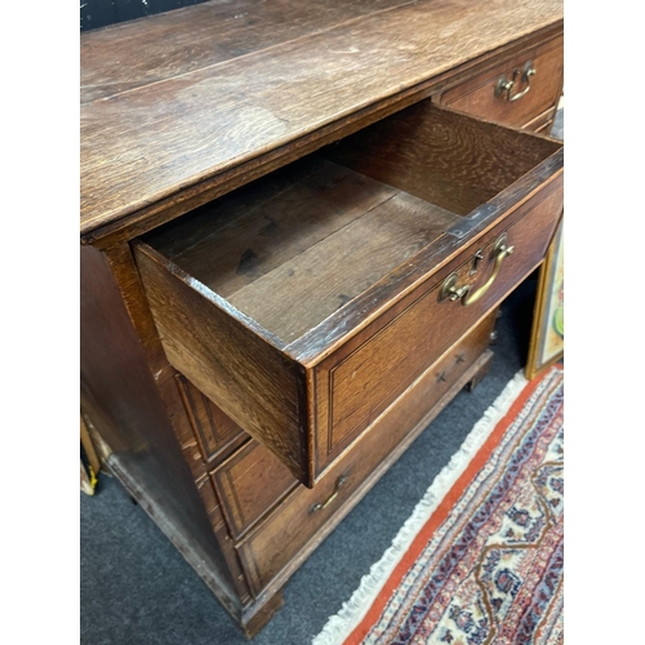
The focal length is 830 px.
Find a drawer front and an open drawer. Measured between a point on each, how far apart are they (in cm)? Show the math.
Drawer front: at (423, 327), depth ~ 87.1 cm
Open drawer: at (351, 275), depth ~ 102.9 cm
Difference in the image plane ~ 9.5 cm
Depth difference = 102.9 - 87.1 = 15.8 cm
Straight-line distance = sqrt(difference in the image plane**2 + depth difference**2) = sqrt(9.5**2 + 15.8**2) = 18.4 cm
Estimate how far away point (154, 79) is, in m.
0.999
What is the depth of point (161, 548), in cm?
144.9
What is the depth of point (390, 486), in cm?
152.7
